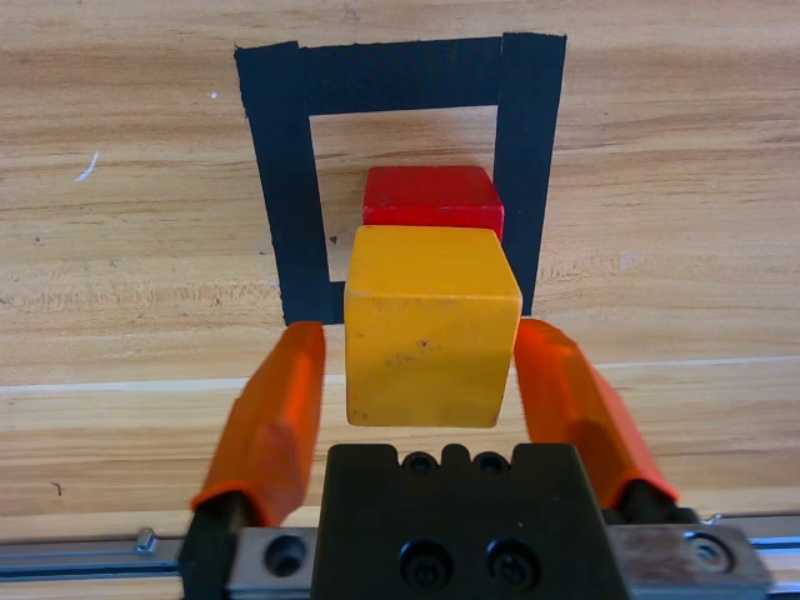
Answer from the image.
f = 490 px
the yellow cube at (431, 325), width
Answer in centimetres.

3.8 cm

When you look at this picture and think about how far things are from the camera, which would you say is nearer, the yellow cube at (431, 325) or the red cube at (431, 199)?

The yellow cube

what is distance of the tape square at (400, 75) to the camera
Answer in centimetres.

15.4 cm

